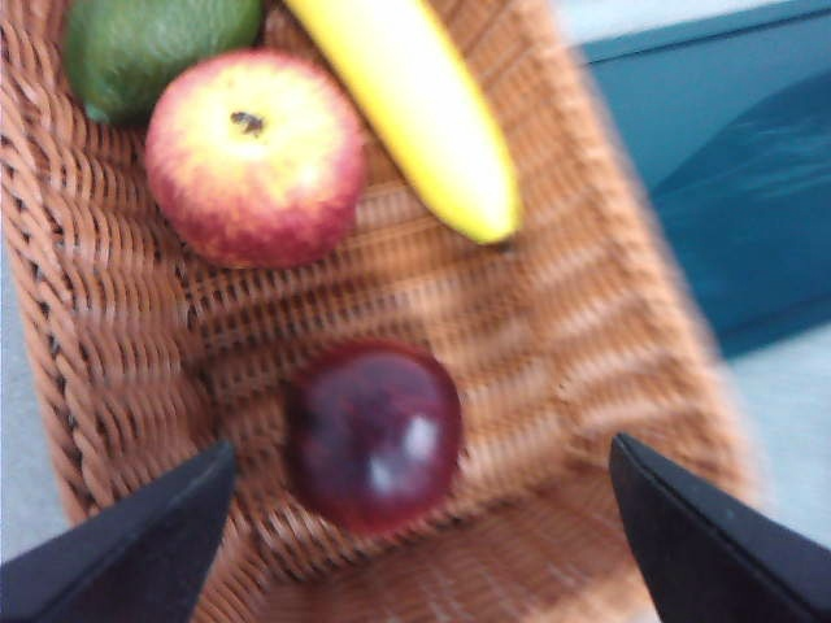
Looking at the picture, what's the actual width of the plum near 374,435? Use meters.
0.053 m.
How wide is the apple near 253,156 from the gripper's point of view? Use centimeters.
6.7 cm.
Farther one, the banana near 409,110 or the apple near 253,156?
The banana.
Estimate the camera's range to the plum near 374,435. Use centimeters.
17.1 cm.
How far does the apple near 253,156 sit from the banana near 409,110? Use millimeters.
67 mm.
